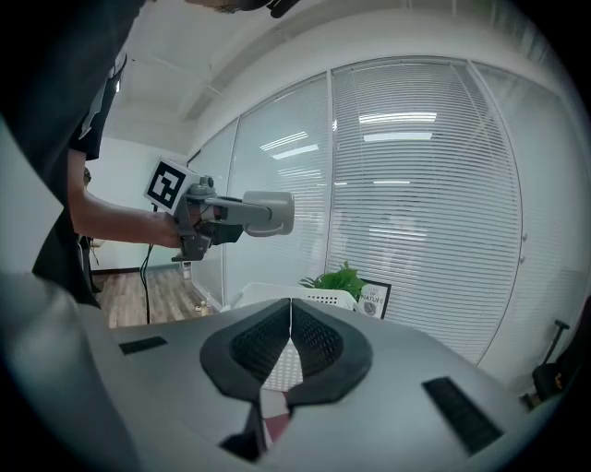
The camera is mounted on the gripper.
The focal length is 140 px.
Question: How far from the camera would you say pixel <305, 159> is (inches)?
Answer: Approximately 34.7 inches.

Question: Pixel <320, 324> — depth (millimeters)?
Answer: It's 74 millimeters away.

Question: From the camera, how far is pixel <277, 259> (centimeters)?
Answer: I'd say 101.3 centimeters.

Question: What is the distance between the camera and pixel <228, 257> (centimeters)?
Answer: Roughly 139.7 centimeters.

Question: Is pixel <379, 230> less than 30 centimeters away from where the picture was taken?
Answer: no

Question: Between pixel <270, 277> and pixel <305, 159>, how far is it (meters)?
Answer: Roughly 0.913 meters.

